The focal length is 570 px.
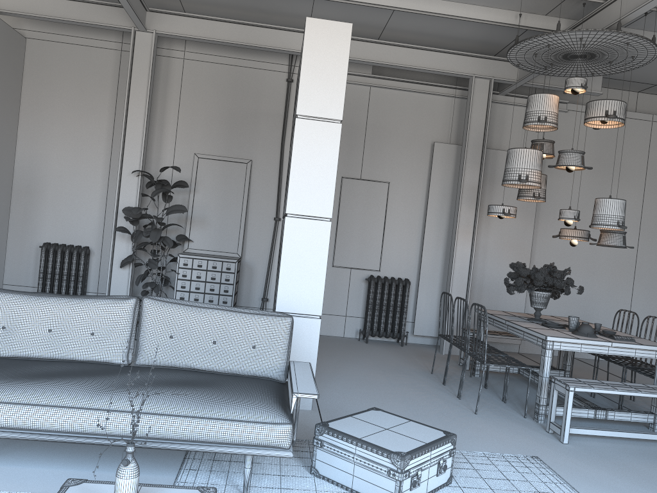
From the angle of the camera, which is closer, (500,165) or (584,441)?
(584,441)

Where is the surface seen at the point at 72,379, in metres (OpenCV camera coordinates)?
(-1.44, 0.75, 3.21)

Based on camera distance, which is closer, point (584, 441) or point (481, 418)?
point (584, 441)

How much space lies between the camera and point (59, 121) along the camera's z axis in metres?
7.99

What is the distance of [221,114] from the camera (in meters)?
8.19

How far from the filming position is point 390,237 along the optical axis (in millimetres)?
8472

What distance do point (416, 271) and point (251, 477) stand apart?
218 inches

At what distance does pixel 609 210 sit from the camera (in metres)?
5.48

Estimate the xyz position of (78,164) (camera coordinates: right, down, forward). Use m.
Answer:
(-3.53, -1.15, 8.03)

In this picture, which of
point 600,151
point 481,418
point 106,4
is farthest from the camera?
point 600,151

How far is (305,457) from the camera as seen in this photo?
3.76 m

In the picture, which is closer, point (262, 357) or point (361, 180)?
point (262, 357)

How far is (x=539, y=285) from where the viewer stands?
602 centimetres

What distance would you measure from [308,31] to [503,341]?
571 cm

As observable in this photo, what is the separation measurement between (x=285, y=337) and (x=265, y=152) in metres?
4.95

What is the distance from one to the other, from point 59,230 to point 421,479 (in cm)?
662

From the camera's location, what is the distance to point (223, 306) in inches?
150

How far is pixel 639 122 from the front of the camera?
879cm

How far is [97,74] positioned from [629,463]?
7798 millimetres

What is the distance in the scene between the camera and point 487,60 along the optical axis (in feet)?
25.9

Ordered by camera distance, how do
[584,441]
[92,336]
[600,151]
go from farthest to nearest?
[600,151] → [584,441] → [92,336]

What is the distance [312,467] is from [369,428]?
419 mm

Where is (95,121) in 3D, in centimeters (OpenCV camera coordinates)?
(-329, -176, 803)
